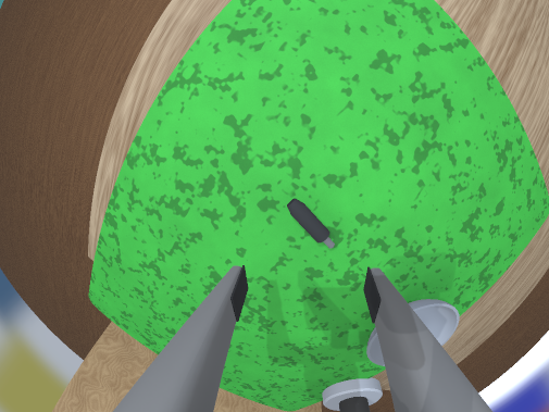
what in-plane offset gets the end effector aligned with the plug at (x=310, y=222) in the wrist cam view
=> Move the gripper 0.3 cm to the right and 0.9 cm up.
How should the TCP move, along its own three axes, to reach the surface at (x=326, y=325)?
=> Approximately 2.0 cm to the right, 11.4 cm down and 5.8 cm forward.
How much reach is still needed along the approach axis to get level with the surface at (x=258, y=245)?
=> About 6.0 cm along the axis.
